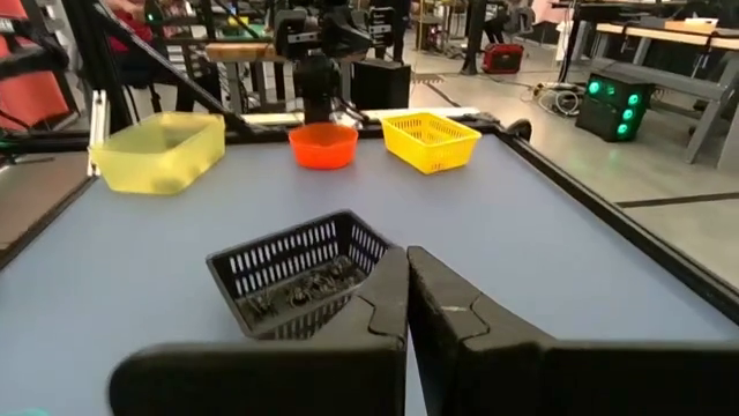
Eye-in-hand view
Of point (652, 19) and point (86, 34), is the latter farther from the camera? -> No
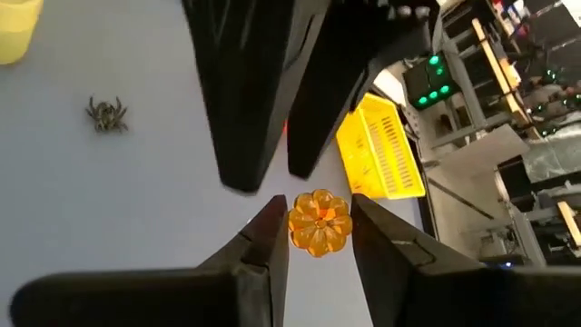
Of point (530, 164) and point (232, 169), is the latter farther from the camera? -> No
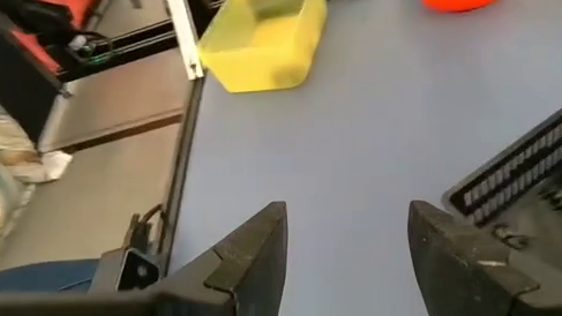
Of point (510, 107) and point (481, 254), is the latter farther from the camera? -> No
